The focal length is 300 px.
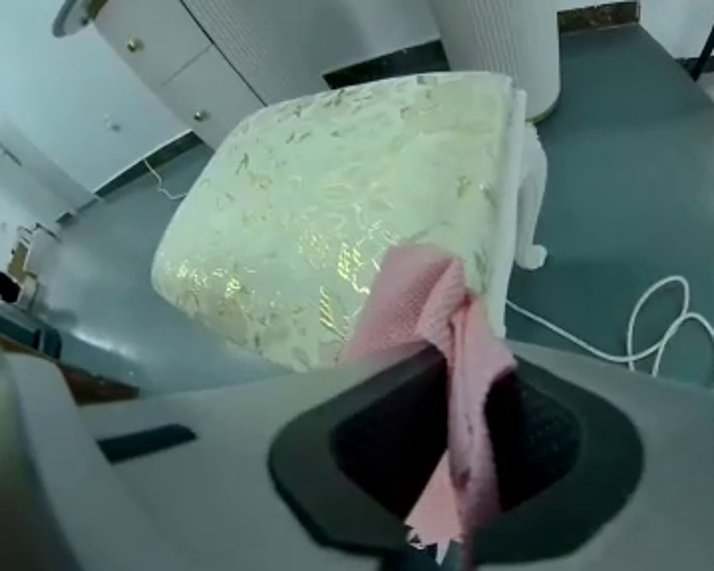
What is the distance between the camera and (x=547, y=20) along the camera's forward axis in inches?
13.64

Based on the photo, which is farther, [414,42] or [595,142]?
[414,42]

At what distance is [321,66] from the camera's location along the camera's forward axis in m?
0.994

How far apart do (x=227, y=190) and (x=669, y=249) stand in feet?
2.206

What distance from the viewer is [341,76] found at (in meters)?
1.026

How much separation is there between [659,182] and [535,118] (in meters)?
0.338

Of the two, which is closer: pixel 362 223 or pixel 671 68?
pixel 362 223

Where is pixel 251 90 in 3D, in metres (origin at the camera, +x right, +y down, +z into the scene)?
(-0.285, -0.439, 0.641)

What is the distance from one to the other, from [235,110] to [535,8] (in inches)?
28.46

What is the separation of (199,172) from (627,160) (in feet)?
5.636

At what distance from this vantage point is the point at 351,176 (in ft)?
0.687

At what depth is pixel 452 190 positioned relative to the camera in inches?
6.53

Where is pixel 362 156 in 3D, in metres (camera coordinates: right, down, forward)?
(0.001, -0.093, 0.208)

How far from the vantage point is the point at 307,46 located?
92.0 centimetres

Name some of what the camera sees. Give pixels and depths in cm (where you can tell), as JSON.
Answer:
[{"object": "pink cloth", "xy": [420, 317]}, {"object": "soft seat", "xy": [329, 197], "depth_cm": 21.6}]

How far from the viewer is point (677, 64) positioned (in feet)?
1.143

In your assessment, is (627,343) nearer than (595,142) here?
Yes

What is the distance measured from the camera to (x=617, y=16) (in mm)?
455
